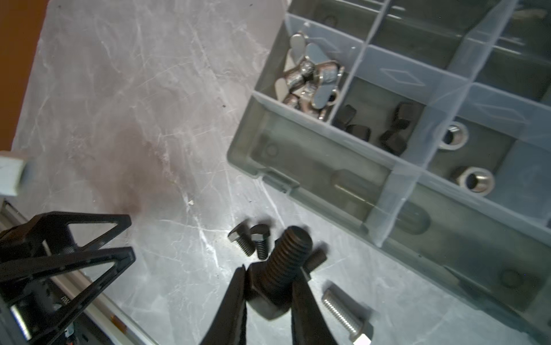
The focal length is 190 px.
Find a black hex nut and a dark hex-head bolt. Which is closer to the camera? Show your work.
Black hex nut: pixel (393, 143), depth ≈ 17.3 cm
Dark hex-head bolt: pixel (238, 234), depth ≈ 21.7 cm
Comparison: 17.3 < 21.7
Closer: black hex nut
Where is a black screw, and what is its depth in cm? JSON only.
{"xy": [287, 258], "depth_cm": 8.1}
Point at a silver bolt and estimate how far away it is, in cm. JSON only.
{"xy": [358, 329], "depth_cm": 18.5}
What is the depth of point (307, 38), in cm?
17.7
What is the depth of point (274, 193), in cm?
22.7
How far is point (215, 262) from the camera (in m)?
0.249
